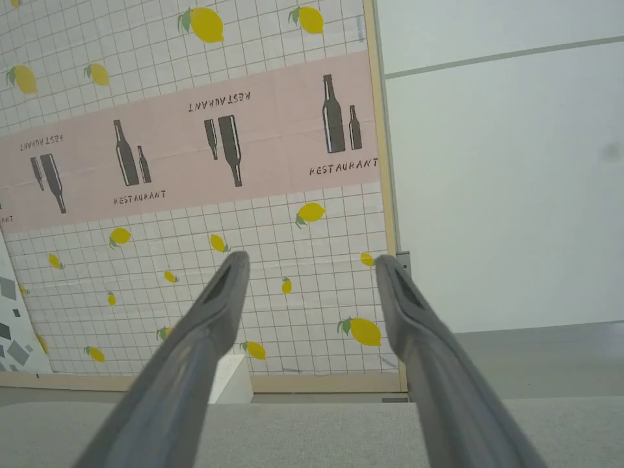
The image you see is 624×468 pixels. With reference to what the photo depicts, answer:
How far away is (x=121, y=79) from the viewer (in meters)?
0.847

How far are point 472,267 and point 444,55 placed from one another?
62.8cm

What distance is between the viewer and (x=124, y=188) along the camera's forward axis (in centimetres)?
91.9

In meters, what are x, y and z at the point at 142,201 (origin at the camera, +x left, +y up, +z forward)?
(0.497, 0.096, 0.920)

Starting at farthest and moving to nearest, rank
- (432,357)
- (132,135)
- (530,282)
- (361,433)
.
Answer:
(530,282) > (132,135) > (361,433) > (432,357)

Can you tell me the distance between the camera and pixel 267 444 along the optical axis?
375mm

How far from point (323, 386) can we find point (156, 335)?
563mm

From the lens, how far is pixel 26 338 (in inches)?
44.58

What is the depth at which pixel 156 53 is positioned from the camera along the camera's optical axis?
0.820 metres

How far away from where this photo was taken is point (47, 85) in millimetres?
878

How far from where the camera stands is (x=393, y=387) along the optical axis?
3.045 ft

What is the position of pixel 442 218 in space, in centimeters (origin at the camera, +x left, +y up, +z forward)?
(-40.0, 4.8, 98.9)

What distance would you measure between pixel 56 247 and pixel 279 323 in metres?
0.780

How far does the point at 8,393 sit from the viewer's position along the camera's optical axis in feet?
3.977

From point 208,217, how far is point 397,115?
624 millimetres

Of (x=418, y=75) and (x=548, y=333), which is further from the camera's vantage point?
(x=548, y=333)

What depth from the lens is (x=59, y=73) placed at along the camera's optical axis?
86.5cm

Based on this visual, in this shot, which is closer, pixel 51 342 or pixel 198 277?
pixel 198 277

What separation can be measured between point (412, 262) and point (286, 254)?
0.416 meters

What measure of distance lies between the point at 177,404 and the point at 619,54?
4.115 feet

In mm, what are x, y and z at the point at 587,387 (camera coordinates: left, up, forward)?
(-743, -414, 857)

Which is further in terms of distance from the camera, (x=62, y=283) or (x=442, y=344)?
(x=62, y=283)

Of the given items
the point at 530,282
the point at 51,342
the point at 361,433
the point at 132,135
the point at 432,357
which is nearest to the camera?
the point at 432,357
